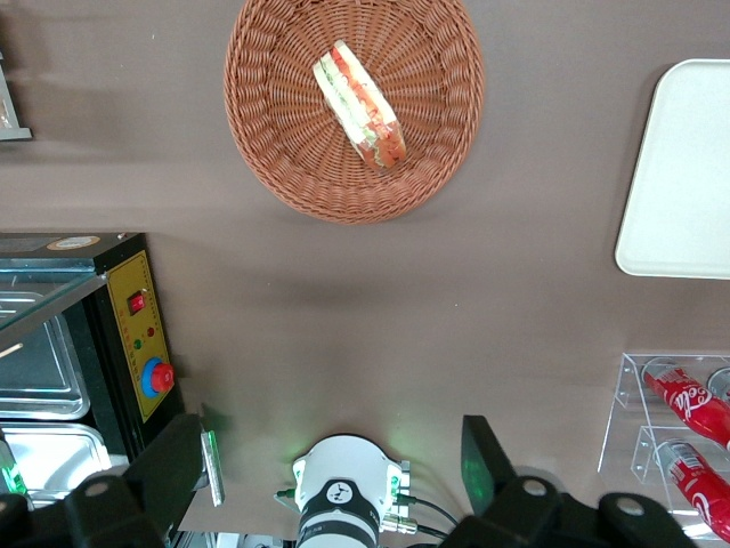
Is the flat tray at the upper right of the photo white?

Yes, it is white.

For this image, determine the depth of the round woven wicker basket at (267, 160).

approximately 54.4 cm

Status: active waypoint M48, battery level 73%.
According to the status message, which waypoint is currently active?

Waypoint M48

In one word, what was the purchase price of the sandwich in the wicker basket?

Unknown

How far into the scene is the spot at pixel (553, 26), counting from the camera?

approximately 50.7 cm

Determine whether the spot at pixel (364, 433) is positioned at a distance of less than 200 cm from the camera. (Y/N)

Y

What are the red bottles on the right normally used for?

They are normally used for holding a beverage.

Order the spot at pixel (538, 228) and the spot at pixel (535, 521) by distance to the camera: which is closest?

the spot at pixel (535, 521)

